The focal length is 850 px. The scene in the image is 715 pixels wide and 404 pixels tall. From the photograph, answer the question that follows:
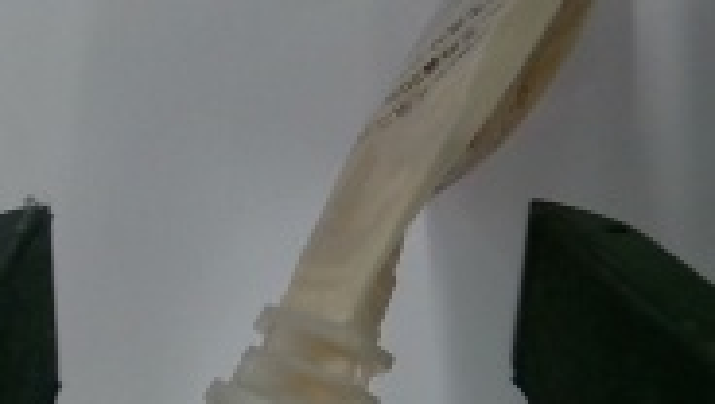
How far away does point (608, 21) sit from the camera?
240 mm

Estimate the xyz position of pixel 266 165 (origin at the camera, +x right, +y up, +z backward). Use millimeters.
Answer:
(-28, 11, -253)

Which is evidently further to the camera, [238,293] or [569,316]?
[238,293]

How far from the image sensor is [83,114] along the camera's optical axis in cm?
26.7

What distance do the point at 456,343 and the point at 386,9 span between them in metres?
0.097

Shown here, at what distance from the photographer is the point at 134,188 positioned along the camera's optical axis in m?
0.261

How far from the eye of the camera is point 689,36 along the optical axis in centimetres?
23.6

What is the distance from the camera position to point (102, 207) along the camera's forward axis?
26.2 cm

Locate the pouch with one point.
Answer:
(464, 75)

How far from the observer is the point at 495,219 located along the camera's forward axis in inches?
9.41

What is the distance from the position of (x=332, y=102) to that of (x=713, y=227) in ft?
0.341

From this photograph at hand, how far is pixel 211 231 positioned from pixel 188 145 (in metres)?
0.028

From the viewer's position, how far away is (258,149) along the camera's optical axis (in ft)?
0.835

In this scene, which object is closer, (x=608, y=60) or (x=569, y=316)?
(x=569, y=316)

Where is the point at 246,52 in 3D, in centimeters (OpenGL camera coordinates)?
(-3.5, 4.6, -25.9)

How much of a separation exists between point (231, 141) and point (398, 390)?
3.47 inches

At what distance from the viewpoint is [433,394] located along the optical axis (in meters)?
0.236
